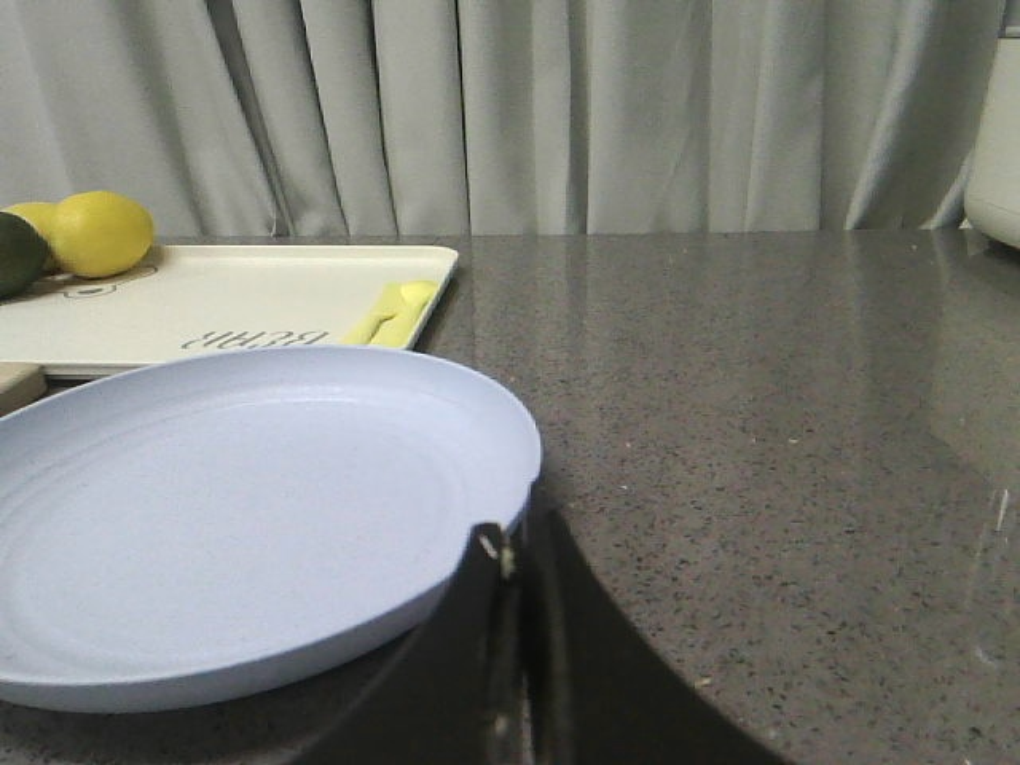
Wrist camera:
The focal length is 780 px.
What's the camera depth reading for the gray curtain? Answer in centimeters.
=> about 72.4 cm
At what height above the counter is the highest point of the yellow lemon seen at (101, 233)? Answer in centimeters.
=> about 6.6 cm
